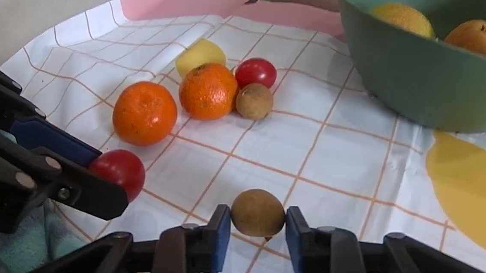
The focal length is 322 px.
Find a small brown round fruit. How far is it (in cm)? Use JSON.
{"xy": [257, 211], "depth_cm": 14.0}
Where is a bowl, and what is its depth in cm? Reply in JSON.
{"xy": [435, 94], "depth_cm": 17.3}
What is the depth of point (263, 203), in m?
0.14
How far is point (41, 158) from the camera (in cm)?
9.5
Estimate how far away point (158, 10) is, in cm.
42.4
